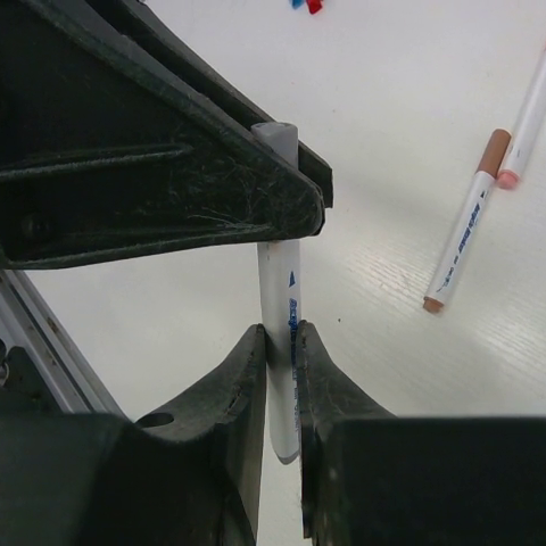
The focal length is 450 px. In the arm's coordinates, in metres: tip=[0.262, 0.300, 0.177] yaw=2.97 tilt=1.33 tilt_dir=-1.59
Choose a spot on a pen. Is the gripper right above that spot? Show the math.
Pen: pixel (449, 267)
Where the gripper would land: (420, 394)
Error right in the image ≈ 0.029 m
Error up in the image ≈ 0.071 m
Image right, in the arm's axes = (cos(yaw), sin(yaw)) = (cos(2.97), sin(2.97)) = (-0.985, 0.171)
Image up, in the arm's axes = (-sin(yaw), cos(yaw)) = (-0.171, -0.985)
Move = error right × image right + error up × image up = 0.029 × (-0.985, 0.171) + 0.071 × (-0.171, -0.985) = (-0.041, -0.065) m
Goal = tip + move = (0.262, 0.300) + (-0.041, -0.065) = (0.221, 0.235) m
Distance to move = √((-0.041)² + (-0.065)²) = 0.077 m
Lined up (within 0.02 m)? 0.077 ≥ 0.02, so no
